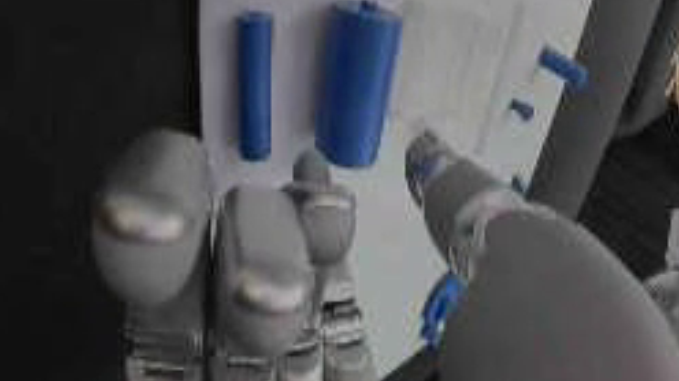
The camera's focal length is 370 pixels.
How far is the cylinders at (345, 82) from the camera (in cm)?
16.6
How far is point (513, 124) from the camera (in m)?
0.327
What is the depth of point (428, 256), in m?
0.334
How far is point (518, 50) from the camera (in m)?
0.274
